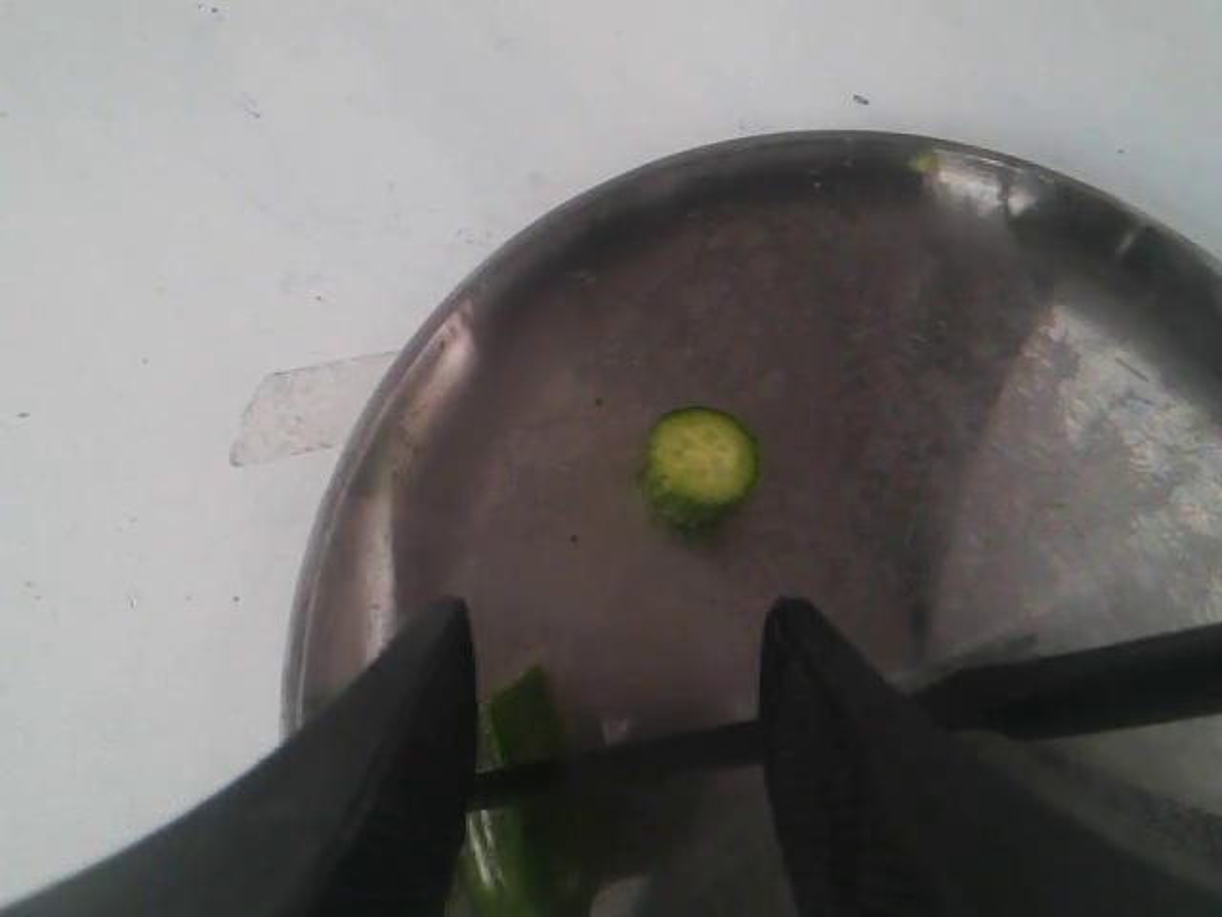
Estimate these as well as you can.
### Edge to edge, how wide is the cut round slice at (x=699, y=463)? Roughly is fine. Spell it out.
Three centimetres

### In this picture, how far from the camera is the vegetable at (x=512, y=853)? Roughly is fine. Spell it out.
Eighteen centimetres

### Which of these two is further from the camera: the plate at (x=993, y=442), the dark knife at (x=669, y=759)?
The plate

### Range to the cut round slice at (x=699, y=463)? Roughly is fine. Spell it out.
Twenty centimetres

